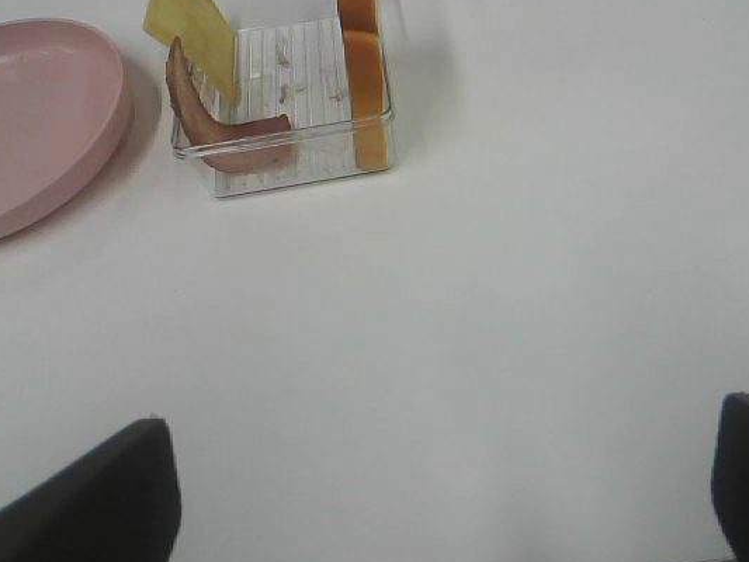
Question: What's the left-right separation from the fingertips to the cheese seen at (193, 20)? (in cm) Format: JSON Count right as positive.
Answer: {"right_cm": -15.3}

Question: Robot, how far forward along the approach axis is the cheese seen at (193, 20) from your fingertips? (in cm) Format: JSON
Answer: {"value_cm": 40.8}

